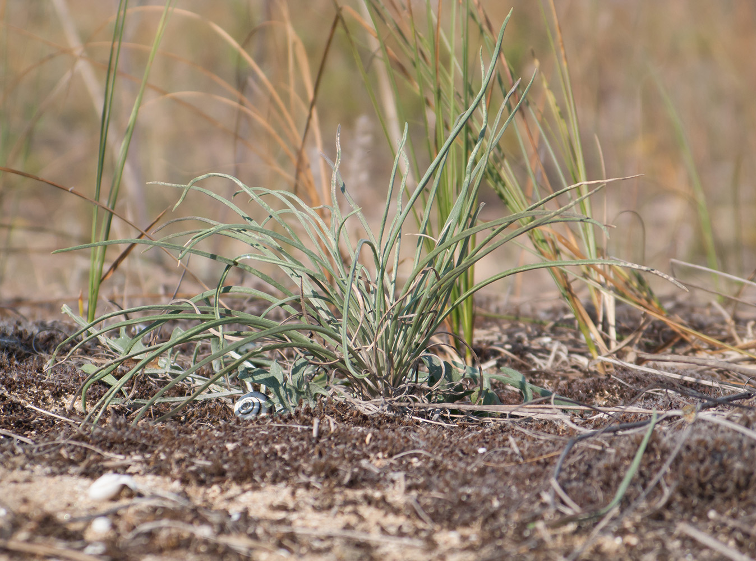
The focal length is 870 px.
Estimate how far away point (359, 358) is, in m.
0.355
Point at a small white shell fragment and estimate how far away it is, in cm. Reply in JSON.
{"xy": [110, 486], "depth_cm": 29.6}
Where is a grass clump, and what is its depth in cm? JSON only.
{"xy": [326, 291], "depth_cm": 36.6}
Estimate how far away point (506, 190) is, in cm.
42.7
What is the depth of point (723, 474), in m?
0.295
